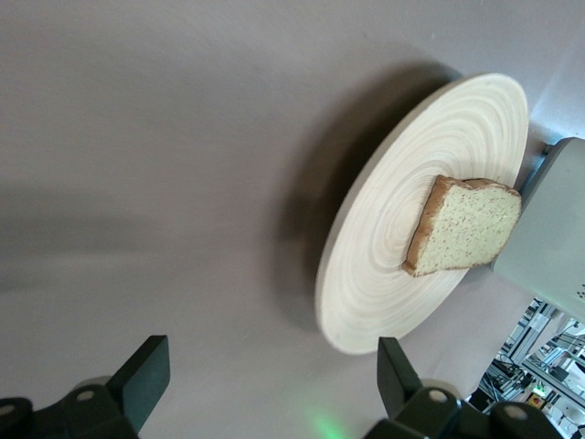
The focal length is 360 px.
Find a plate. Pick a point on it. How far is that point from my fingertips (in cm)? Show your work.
Where the fingertips would meet: at (273, 357), depth ≈ 16.4 cm
Plate: at (466, 132), depth ≈ 32.0 cm
Ahead = object depth - fingertip depth = 32.0 - 16.4 = 15.6 cm
Right of the fingertips ≈ 16.6 cm
Down from the fingertips ≈ -14.5 cm
Total distance = √(ahead² + right² + down²) = √(15.6² + 16.6² + (-14.5)²) = 27.0 cm
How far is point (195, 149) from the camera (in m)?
0.200
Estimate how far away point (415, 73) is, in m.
0.285
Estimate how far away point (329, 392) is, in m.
0.474
